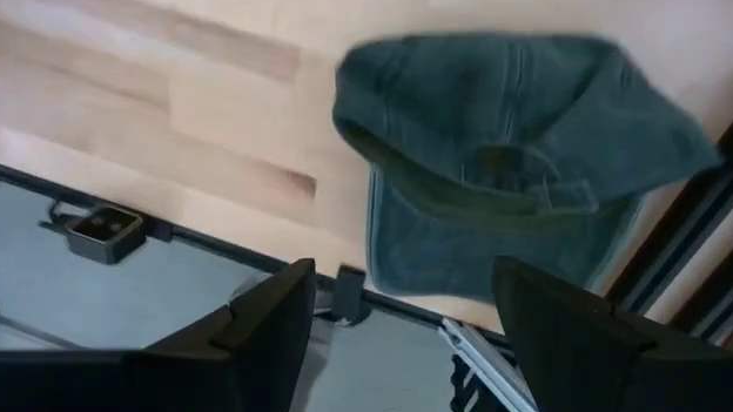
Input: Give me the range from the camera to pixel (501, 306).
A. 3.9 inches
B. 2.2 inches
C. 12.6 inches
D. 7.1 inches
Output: A.
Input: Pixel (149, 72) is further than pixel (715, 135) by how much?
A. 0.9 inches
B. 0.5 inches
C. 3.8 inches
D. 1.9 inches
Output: D.
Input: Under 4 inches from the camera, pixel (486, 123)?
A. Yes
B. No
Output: B.
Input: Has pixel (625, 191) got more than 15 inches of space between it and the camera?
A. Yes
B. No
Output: B.
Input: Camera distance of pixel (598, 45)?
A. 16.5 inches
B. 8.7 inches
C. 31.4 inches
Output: B.
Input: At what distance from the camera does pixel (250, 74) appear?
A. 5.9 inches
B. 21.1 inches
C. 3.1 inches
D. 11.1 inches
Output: D.
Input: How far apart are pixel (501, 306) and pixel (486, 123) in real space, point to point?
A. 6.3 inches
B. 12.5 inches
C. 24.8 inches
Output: A.
